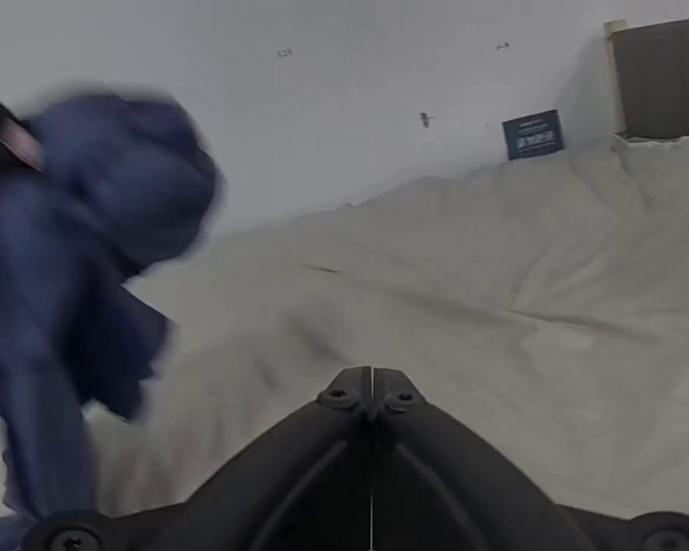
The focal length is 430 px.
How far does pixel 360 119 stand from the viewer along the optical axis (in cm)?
113.5

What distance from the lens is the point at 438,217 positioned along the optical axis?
0.848 m

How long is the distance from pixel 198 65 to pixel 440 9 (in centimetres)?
71.5

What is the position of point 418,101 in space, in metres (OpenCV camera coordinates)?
(0.205, -0.477, 1.103)

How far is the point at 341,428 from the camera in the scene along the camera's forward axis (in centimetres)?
9.2

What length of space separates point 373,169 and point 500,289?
736mm

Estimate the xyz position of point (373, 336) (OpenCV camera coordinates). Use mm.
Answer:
(36, 77, 537)

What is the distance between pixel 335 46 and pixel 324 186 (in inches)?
15.76

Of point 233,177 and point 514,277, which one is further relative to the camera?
point 233,177

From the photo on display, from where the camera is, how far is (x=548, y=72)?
103.6 cm

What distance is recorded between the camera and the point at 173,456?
0.426 meters

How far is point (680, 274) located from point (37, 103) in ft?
5.765

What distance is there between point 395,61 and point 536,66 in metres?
0.412

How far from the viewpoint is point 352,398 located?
0.345ft

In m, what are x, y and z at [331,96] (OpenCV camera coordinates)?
(-0.039, -0.490, 1.114)

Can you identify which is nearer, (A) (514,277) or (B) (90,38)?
(A) (514,277)

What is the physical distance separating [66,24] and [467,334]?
1477 millimetres

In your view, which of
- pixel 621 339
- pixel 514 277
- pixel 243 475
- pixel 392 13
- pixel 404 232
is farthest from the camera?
pixel 392 13

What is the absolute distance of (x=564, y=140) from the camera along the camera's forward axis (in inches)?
43.84

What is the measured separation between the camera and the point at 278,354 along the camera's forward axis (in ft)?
1.822

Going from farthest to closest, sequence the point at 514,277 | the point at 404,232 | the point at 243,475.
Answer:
1. the point at 404,232
2. the point at 514,277
3. the point at 243,475

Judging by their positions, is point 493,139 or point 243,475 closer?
point 243,475

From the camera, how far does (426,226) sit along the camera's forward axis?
0.819 metres
